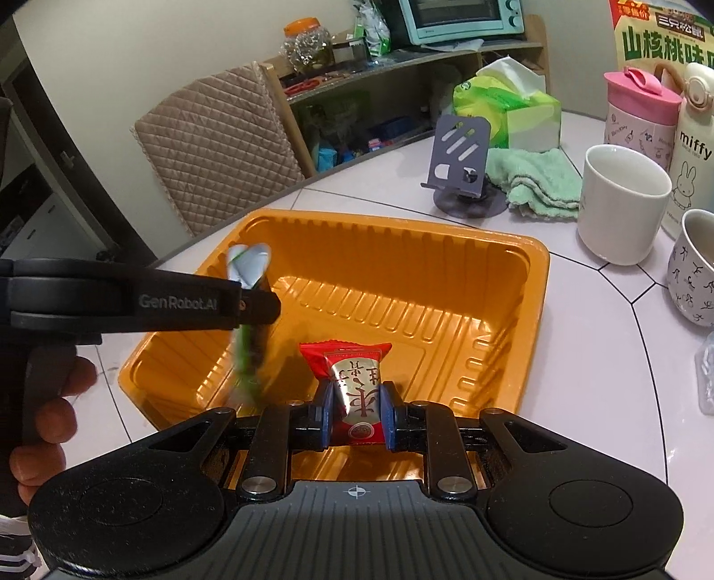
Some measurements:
between the red wrapped candy near (355,379) and the packet near (248,263) which is further from camera
A. the red wrapped candy B. the packet
Answer: B
between point (291,350) and point (227,176) which is further from camera
A. point (291,350) B. point (227,176)
Answer: B
between point (257,523) and point (429,412) which is further from camera
A. point (257,523) B. point (429,412)
Answer: B
between point (440,366) and point (375,324) which is further from camera
A. point (375,324) B. point (440,366)
Answer: A
